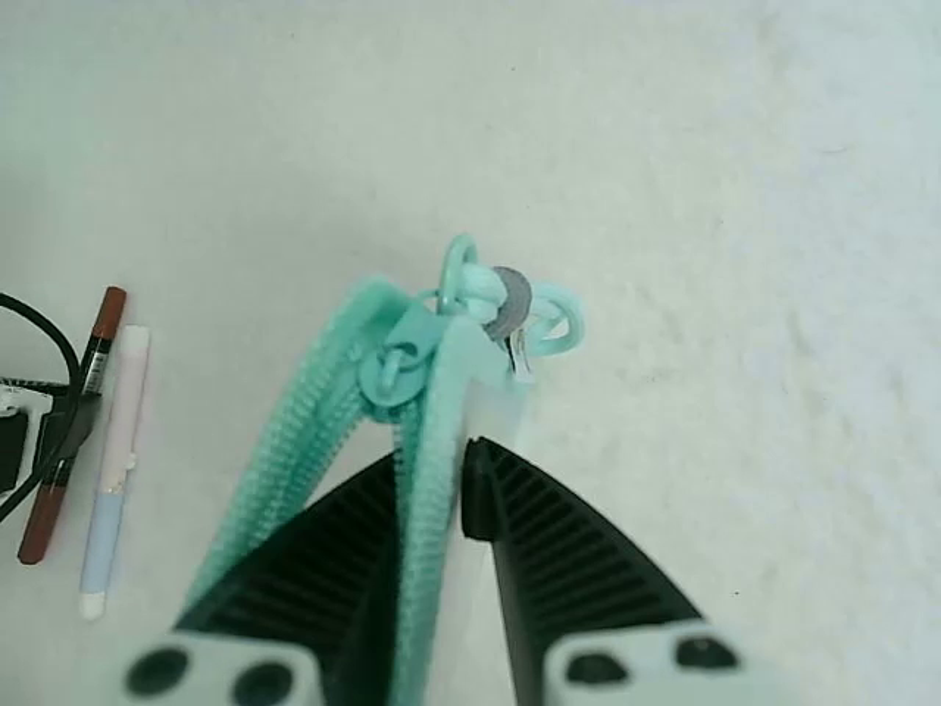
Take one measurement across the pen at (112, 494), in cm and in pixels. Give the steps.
Actual span ≈ 13.9 cm
Edge pixels: (92, 620), (139, 327)
Span in the image = sqrt((139 - 92)^2 + (620 - 327)^2) = 297 px
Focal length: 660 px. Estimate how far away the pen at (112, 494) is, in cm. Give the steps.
Depth = focal length * actual span / span in the image = 660 * 13.9 / 297 = 30.9 cm
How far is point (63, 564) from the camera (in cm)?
31.6
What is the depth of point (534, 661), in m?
0.08
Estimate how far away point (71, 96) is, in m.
0.33
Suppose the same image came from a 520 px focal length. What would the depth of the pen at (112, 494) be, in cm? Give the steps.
Depth = focal length * actual span / span in the image = 520 * 13.9 / 297 = 24.3 cm
